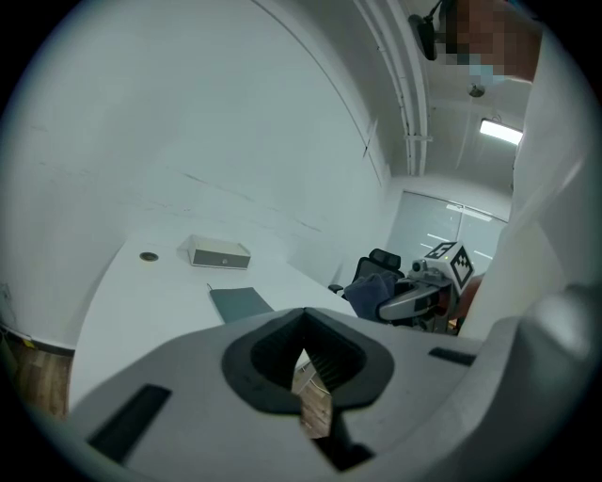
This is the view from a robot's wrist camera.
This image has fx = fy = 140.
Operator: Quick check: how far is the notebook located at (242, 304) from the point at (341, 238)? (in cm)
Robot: Approx. 136.7 centimetres.
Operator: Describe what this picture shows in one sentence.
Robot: A fisheye view past a gripper shows a white table against a pale wall with a small box and a flat notebook-like item on it, while a chair, dark cloth and another device with black-and-white markers are off to the right.
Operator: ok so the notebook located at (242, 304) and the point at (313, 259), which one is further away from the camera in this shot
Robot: The point at (313, 259).
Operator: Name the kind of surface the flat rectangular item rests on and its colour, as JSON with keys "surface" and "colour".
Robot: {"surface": "table", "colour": "white"}
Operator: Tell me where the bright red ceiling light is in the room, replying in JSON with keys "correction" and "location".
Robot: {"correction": "the ceiling light is white, not bright red", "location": "on the ceiling, toward the upper right of the view"}
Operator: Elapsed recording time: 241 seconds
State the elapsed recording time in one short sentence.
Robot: The elapsed recording time is 241 seconds.
